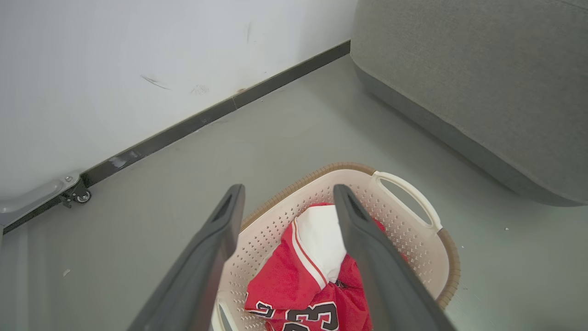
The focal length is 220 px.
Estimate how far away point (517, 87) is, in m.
0.310
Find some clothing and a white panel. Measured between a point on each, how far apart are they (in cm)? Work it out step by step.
Clothing: pixel (294, 276), depth ≈ 33.3 cm
White panel: pixel (321, 239), depth ≈ 34.9 cm
Offset across the image ≈ 6.6 cm
Depth offset = 34.9 - 33.3 = 1.6 cm
Total distance = √(offset across the image² + depth offset²) = √(6.6² + 1.6²) = 6.8 cm
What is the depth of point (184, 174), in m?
0.598
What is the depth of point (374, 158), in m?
0.560
